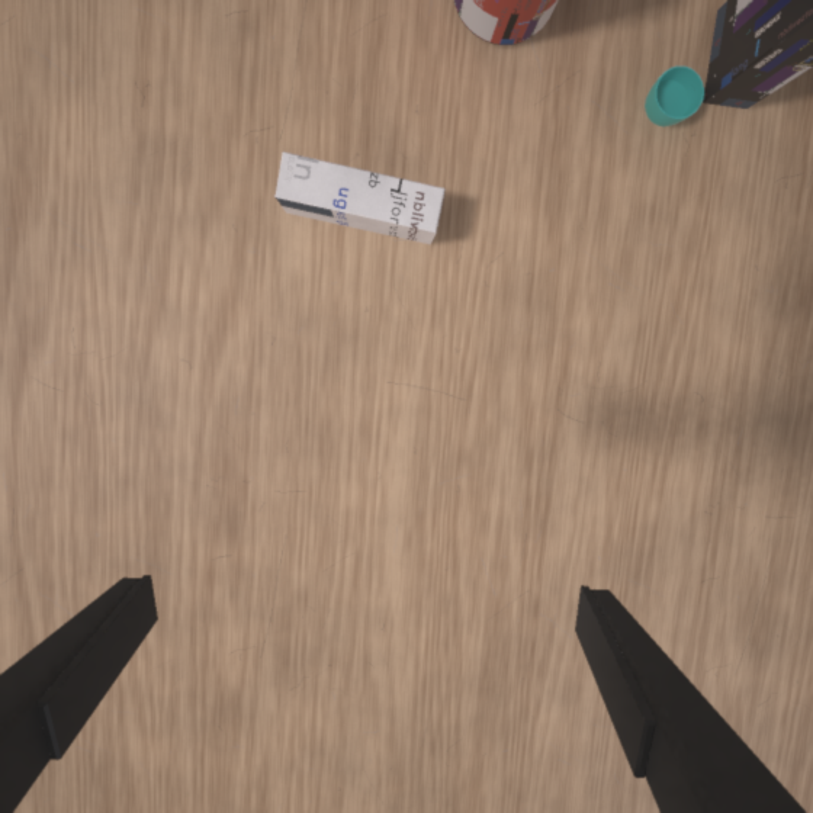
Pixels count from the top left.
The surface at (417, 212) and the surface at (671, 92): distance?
7in
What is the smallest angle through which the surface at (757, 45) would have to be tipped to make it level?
90 deg
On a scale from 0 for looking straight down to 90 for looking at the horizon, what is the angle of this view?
7 deg
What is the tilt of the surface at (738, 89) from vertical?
0 deg
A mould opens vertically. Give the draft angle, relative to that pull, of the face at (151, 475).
90 deg
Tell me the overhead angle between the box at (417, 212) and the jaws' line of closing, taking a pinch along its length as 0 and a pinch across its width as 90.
11 deg
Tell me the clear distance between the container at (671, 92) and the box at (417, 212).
6in
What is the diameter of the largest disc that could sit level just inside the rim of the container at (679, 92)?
1in
